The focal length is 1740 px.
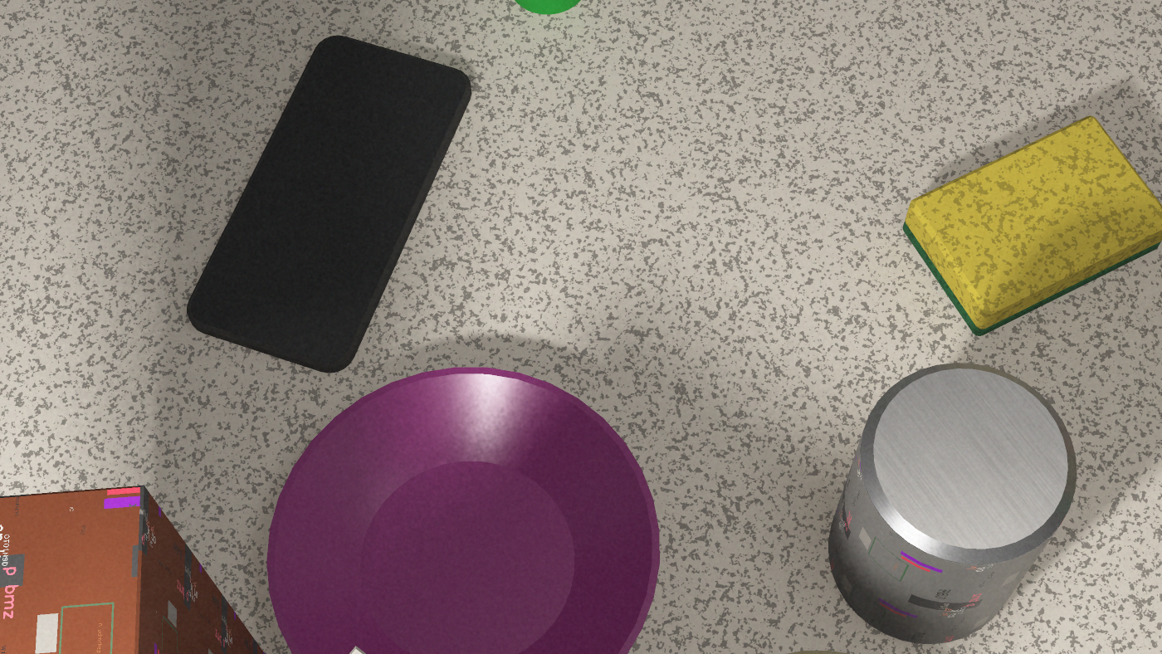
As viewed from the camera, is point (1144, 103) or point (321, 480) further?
point (1144, 103)

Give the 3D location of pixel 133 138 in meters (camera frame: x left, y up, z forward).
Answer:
(0.202, 0.085, 0.785)

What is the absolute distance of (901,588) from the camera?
0.625 metres

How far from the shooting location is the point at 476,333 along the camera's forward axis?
0.740 meters

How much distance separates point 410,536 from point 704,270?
0.171 metres

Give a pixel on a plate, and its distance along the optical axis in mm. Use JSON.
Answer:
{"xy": [464, 524], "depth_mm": 699}

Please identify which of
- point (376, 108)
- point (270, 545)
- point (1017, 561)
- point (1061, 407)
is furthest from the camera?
point (376, 108)

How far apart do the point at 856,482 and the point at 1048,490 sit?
0.065m

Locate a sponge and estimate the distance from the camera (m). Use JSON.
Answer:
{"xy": [1034, 225], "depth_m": 0.729}

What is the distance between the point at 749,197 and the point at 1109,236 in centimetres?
15.3

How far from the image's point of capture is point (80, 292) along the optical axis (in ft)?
2.467

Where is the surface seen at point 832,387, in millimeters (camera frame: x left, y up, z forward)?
(-105, -25, 726)

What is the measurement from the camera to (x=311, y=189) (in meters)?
0.762

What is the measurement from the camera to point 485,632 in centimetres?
68.0

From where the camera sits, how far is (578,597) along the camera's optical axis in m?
0.683

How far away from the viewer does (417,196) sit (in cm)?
76.0

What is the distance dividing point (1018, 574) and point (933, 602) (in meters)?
0.032

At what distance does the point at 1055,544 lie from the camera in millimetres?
695

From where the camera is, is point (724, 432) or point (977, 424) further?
point (724, 432)
